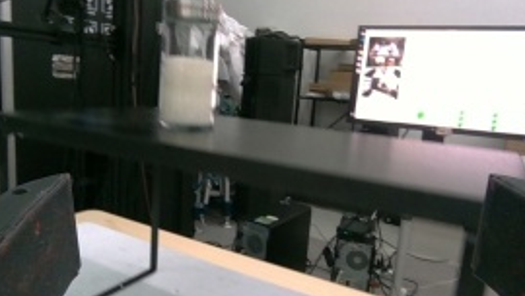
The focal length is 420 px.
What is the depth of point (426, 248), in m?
2.027
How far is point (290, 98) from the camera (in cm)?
256.4
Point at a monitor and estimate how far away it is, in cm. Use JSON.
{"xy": [446, 78], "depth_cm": 142.3}
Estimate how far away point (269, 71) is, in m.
2.492
